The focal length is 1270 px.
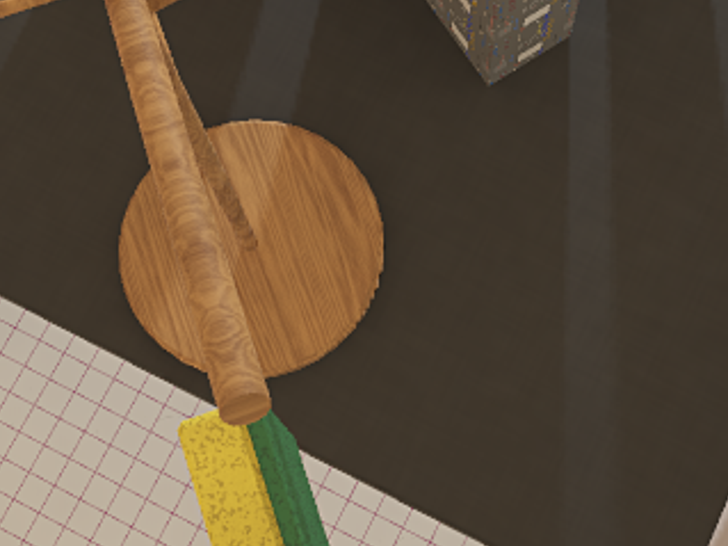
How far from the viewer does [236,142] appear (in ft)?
2.543

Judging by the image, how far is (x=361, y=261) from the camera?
2.469 ft

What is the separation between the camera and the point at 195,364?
0.744 meters

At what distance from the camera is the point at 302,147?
2.533 feet

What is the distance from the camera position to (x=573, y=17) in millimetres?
769

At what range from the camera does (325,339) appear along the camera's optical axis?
742 mm

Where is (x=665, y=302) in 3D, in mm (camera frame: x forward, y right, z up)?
(752, 178, -18)

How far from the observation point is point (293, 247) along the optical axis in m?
0.757

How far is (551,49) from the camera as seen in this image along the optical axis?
2.608 ft

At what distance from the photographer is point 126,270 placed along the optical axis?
0.758m
